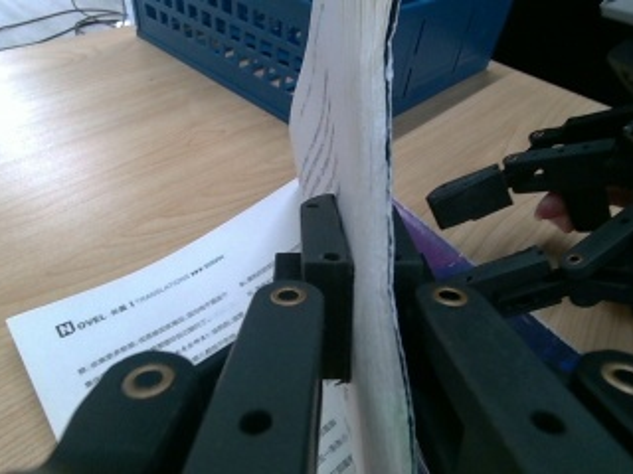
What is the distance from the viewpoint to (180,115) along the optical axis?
1.052 ft

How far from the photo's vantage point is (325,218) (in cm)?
10.0

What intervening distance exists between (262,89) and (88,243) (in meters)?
0.18

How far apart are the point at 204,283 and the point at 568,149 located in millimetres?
188

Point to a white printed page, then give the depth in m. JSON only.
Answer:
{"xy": [165, 305], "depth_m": 0.200}

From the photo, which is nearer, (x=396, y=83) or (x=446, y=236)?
(x=446, y=236)

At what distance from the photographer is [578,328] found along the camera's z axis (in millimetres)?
217

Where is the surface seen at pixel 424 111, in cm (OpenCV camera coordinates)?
(9.1, -10.7, 36.4)

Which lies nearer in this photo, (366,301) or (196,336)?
(366,301)

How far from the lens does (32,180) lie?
0.828ft

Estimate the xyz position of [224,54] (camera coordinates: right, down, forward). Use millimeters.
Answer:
(-74, -147, 343)

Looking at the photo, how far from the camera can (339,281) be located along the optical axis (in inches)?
3.28

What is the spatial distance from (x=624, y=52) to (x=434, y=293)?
0.16m

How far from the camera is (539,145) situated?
0.23 metres

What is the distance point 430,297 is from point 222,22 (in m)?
0.33

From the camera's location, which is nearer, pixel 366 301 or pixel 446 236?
pixel 366 301

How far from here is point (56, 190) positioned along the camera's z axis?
0.25m

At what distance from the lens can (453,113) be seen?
14.46 inches
